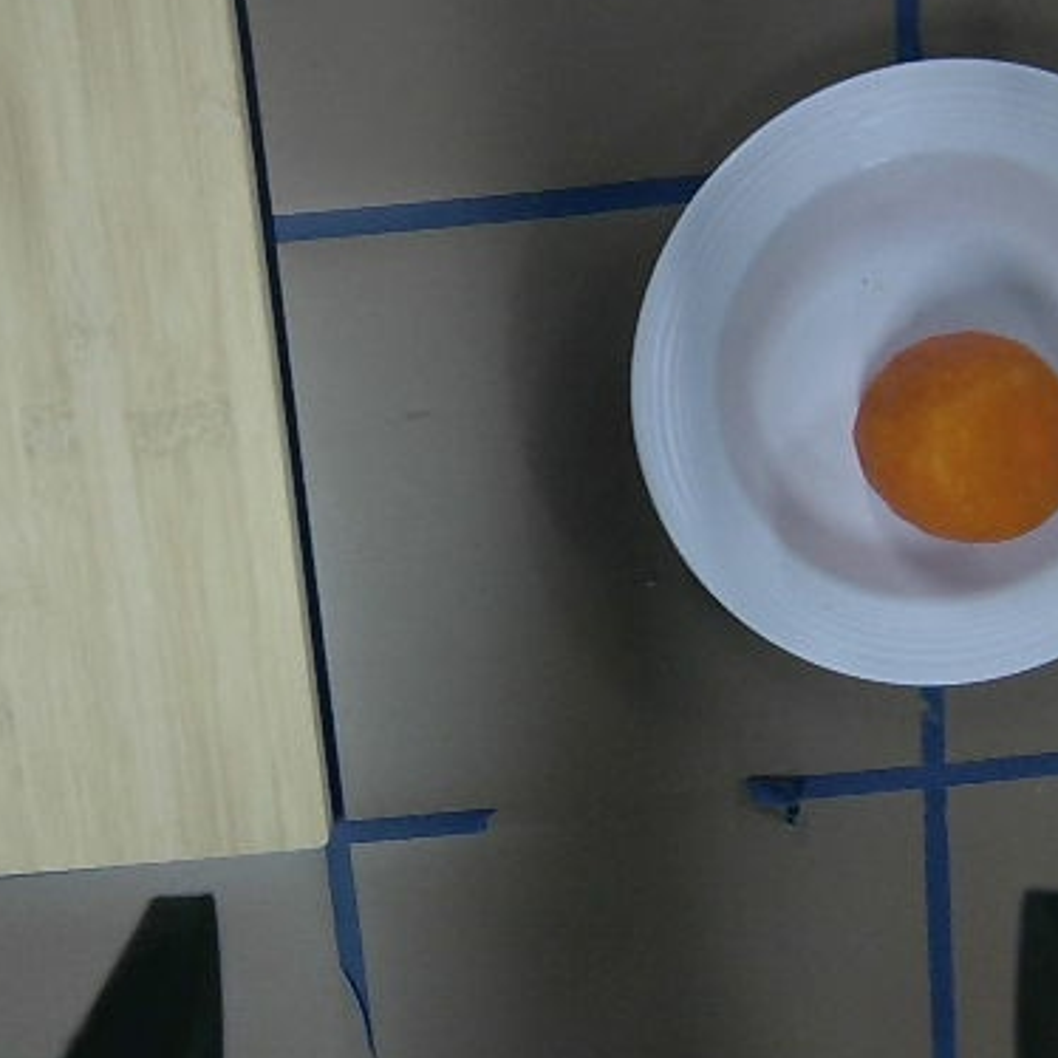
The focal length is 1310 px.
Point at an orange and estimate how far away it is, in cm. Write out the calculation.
Position in the image: (966, 422)
Endpoints: (893, 359), (1049, 515)
Size in the image = sqrt((1049 - 893)^2 + (515 - 359)^2) = 221 px
Actual size: about 7.3 cm
Distance from the camera = focal length * actual size / size in the image = 1310 * 7.3 / 221 = 43.3 cm
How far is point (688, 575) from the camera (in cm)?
51.0
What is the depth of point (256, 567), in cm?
49.1
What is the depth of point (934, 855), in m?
0.533
